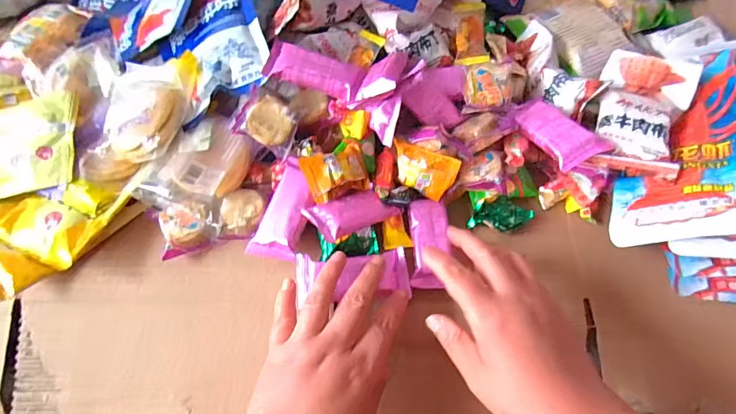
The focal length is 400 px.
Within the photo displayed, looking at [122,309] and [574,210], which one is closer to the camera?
[122,309]

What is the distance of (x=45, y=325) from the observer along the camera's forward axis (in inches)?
14.13

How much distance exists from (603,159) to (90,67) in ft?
1.681

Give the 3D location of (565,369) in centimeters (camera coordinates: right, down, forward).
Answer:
(12.8, 10.6, 26.2)

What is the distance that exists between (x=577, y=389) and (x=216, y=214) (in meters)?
0.312

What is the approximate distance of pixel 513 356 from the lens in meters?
0.268

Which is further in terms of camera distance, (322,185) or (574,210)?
(574,210)

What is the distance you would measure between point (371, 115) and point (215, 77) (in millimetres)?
150

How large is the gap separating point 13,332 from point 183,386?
0.160 meters

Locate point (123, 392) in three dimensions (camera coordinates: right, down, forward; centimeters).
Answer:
(-20.9, 15.9, 34.7)

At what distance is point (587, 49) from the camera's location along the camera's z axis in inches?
16.95

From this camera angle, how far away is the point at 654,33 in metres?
0.467

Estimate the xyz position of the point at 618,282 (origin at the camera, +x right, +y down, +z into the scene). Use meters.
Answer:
(0.226, 0.068, 0.365)

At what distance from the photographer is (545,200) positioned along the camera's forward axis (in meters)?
0.405

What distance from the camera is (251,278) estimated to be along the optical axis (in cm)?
36.6

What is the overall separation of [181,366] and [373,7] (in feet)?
1.230

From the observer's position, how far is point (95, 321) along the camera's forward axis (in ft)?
1.177

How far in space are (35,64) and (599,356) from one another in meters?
0.633

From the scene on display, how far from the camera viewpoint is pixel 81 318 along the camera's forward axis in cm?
36.0

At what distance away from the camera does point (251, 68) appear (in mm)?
380

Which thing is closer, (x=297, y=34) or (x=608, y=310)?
(x=608, y=310)
